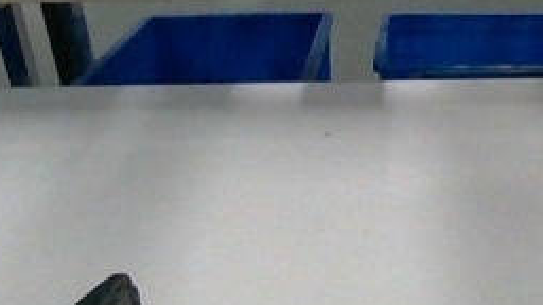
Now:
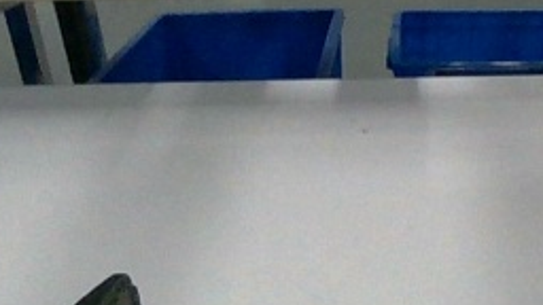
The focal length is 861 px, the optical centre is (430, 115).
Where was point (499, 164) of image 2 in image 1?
[460, 168]
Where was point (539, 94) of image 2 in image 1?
[506, 98]
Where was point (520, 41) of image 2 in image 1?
[509, 45]
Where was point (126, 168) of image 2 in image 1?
[86, 170]
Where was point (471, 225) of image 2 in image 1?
[428, 229]
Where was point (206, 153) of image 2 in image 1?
[168, 156]
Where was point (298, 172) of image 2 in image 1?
[258, 175]
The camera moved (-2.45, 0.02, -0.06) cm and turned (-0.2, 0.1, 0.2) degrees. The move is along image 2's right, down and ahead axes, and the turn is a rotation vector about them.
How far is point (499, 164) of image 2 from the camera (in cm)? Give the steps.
Match in image 1: (460, 168)
Lens distortion: small
Corrected for the turn = (460, 168) rotated by (0.2, -0.1, -0.2) degrees = (459, 165)
Parallax in x = 459 - 499 = -40 px
Pixels from centre = 459 - 430 = 29 px
Depth = (focal length * move right - pixels from centre * move ahead) / parallax = (861 * (-2.45) - 29 * (-0.06)) / (-40) = (-2109.45 - (-1.74)) / (-40) = -2107.71 / (-40) = 52.7 cm
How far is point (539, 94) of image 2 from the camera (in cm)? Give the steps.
Match in image 1: (506, 98)
Lens distortion: small
Corrected for the turn = (506, 98) rotated by (0.2, -0.1, -0.2) degrees = (504, 95)
Parallax in x = 504 - 539 = -35 px
Pixels from centre = 504 - 430 = 74 px
Depth = (focal length * move right - pixels from centre * move ahead) / parallax = (861 * (-2.45) - 74 * (-0.06)) / (-35) = (-2109.45 - (-4.44)) / (-35) = -2105.01 / (-35) = 60.1 cm
